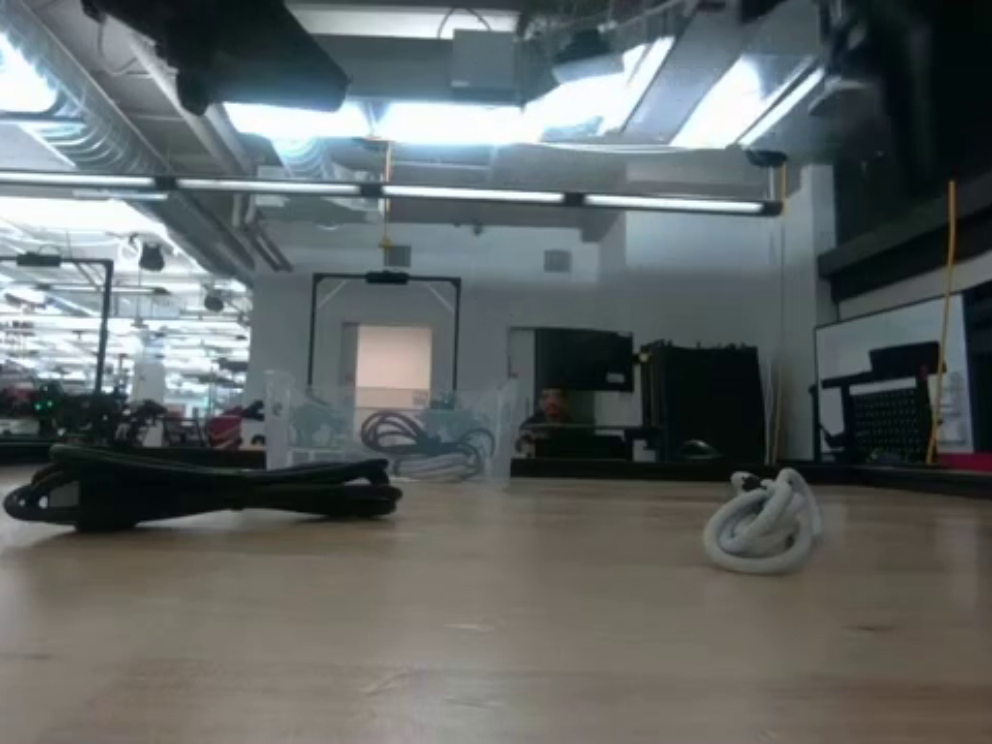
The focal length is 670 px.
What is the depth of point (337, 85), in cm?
39.3
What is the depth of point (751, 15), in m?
0.316
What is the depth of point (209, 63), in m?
0.403
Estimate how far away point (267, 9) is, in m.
0.367
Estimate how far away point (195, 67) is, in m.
0.407
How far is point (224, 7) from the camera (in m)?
0.343
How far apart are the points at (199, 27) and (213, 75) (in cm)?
4.2
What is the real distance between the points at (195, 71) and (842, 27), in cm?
35.9
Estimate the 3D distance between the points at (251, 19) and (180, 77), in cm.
8.7
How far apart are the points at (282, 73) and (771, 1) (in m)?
0.249
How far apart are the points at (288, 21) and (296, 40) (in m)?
0.010
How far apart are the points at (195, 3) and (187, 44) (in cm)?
9.7
